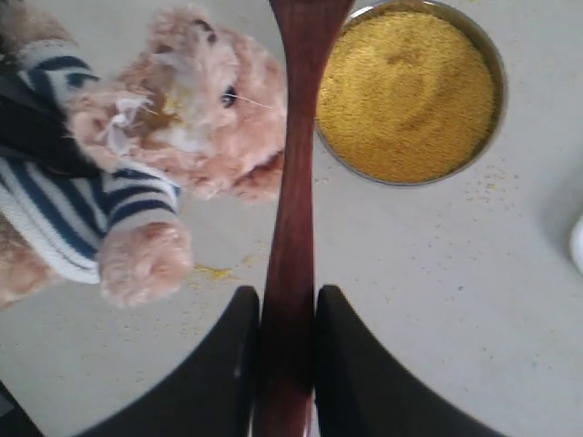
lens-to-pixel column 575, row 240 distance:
35.3cm
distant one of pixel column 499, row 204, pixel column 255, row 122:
pixel column 499, row 204
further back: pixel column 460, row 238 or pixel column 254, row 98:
pixel column 460, row 238
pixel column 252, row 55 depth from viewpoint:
26.5cm
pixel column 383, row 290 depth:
37.6cm
